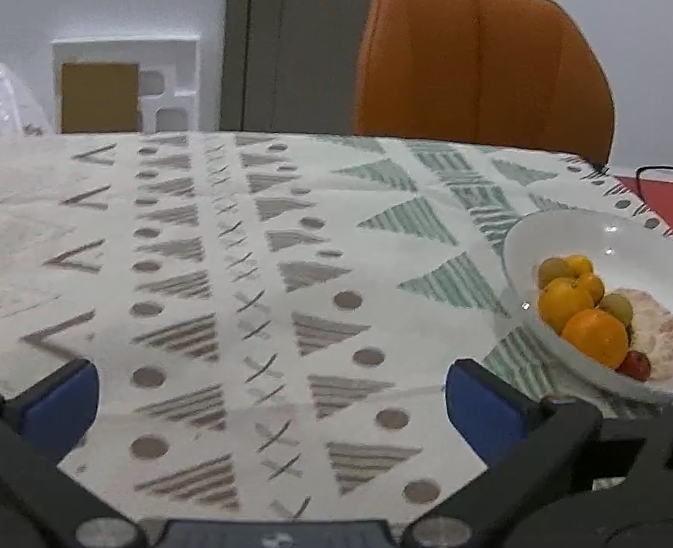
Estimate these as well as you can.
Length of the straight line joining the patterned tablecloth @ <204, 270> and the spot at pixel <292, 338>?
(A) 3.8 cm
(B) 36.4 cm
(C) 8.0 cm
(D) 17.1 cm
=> C
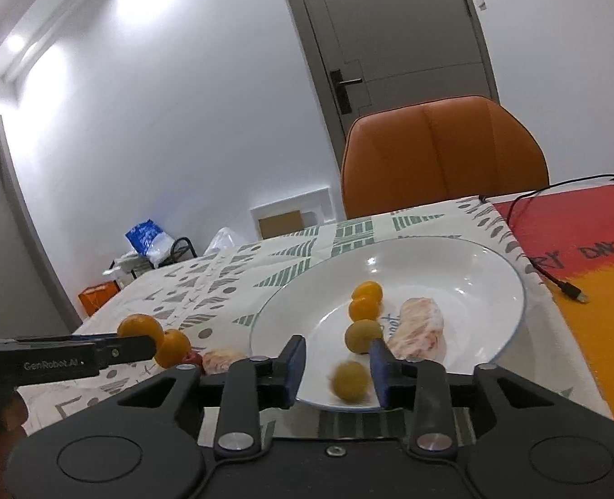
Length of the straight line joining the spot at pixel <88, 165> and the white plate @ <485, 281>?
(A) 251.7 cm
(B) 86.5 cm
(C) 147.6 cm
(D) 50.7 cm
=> A
